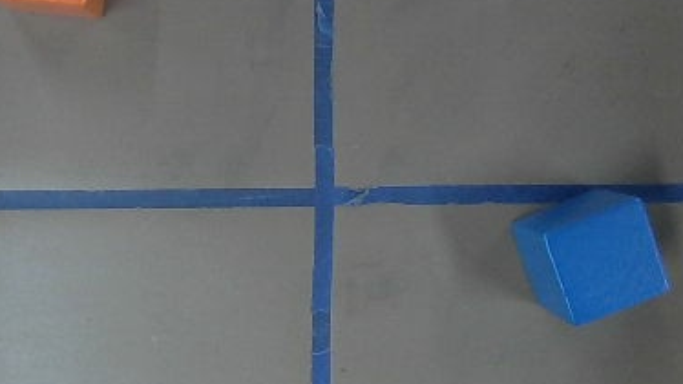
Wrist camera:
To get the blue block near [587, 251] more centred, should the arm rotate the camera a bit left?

No.

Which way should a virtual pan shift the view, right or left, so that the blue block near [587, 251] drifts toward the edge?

Left.

